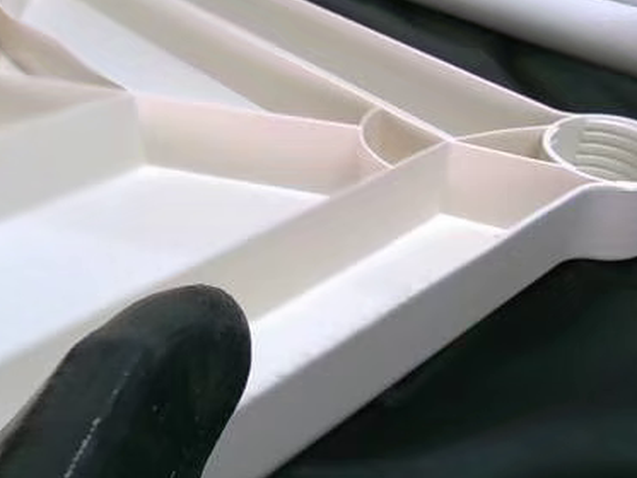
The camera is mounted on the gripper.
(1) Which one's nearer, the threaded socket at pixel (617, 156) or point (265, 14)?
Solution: the threaded socket at pixel (617, 156)
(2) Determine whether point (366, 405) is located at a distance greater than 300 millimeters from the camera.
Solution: no
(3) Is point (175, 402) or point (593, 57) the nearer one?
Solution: point (175, 402)
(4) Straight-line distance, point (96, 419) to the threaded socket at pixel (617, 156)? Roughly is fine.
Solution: 237 millimeters
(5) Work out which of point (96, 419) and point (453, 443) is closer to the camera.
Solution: point (96, 419)
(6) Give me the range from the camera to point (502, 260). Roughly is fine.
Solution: 202 millimeters
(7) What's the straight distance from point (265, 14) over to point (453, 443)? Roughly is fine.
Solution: 250 millimeters
